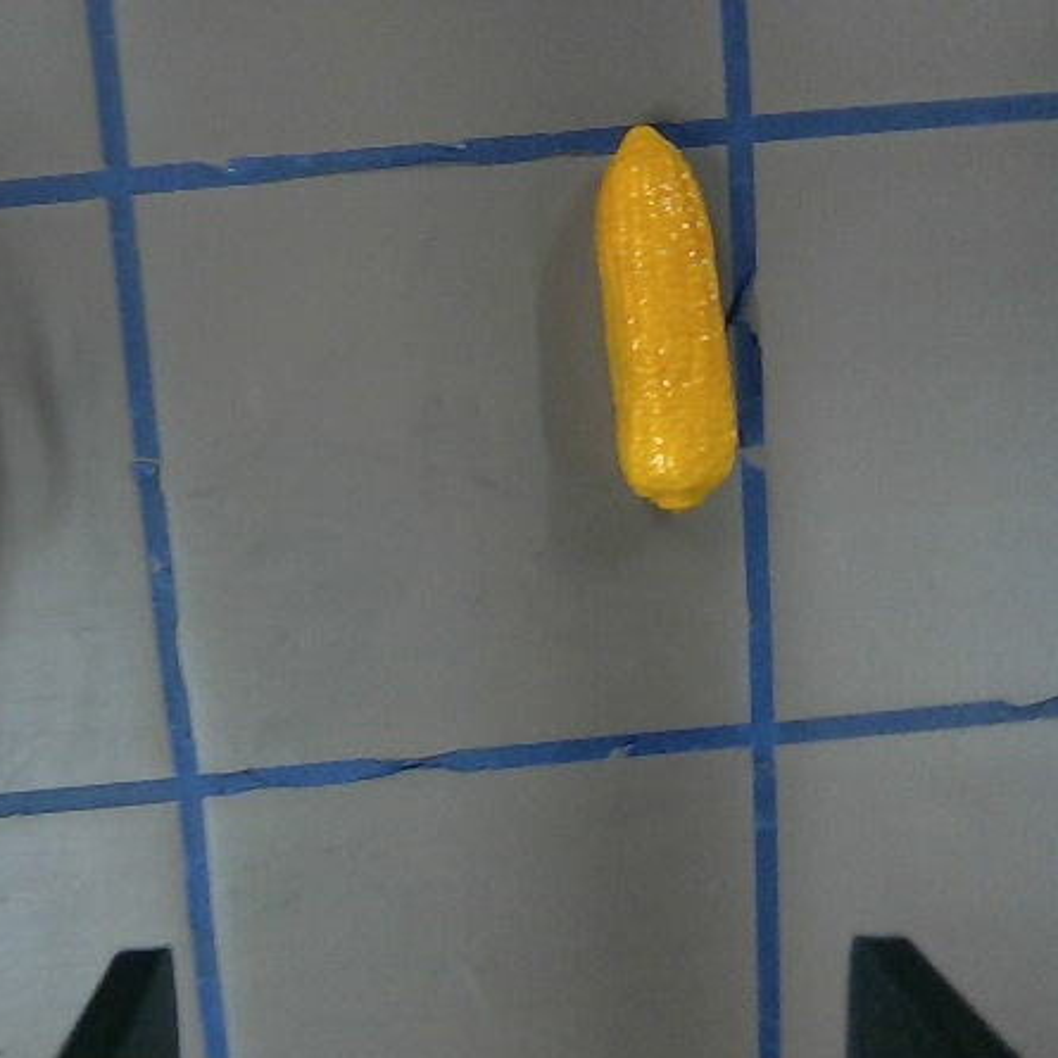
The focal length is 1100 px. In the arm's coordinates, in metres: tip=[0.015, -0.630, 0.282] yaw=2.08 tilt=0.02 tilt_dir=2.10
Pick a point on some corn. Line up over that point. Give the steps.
Corn: pixel (664, 319)
Where the gripper would land: (440, 650)
Gap right in the picture ≈ 0.079 m
Gap up in the picture ≈ 0.124 m
Picture right, in the arm's axes = (cos(yaw), sin(yaw)) = (cos(2.08), sin(2.08)) = (-0.487, 0.873)
Picture up, in the arm's axes = (-sin(yaw), cos(yaw)) = (-0.873, -0.487)
Move = gap right × picture right + gap up × picture up = 0.079 × (-0.487, 0.873) + 0.124 × (-0.873, -0.487) = (-0.147, 0.009) m
New position = tip + move = (0.015, -0.630) + (-0.147, 0.009) = (-0.132, -0.621) m
Length of the move = √((-0.147)² + 0.009²) = 0.147 m
Already lined up (within 0.02 m)? 0.147 ≥ 0.02, so no
